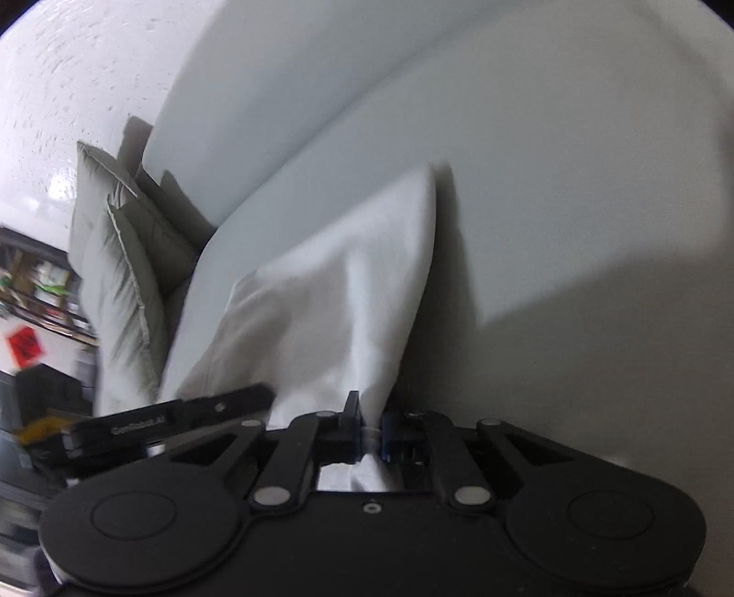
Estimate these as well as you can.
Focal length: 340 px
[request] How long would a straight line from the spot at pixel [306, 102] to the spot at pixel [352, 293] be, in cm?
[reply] 33.8 centimetres.
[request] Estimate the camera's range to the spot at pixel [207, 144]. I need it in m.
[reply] 0.477 metres.
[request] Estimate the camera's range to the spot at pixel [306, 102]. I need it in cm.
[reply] 37.6 centimetres.
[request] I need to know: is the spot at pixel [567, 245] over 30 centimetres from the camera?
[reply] No.
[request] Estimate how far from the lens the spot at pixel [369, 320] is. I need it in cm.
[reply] 16.4 centimetres.
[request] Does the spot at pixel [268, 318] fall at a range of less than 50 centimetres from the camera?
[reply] Yes.
